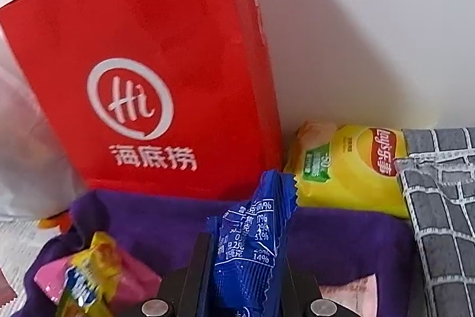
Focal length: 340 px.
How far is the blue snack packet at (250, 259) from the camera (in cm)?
9.6
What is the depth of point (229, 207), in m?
0.326
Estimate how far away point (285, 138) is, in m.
0.408
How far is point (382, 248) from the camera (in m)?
0.268
